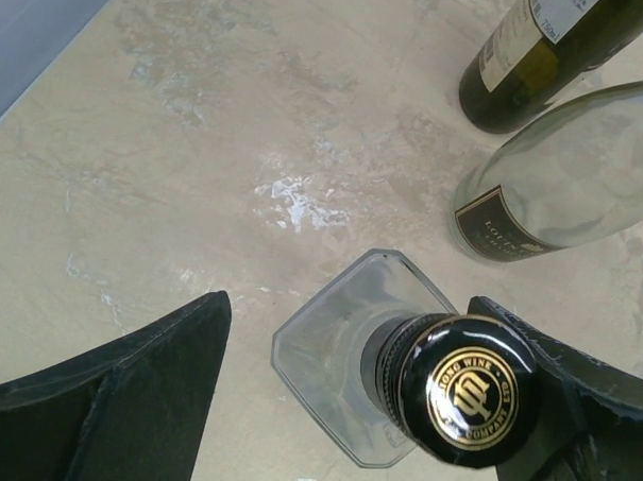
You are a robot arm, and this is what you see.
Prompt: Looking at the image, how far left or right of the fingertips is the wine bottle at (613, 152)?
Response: right by 0.122 m

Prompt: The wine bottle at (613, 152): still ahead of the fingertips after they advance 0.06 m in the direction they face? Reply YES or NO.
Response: YES

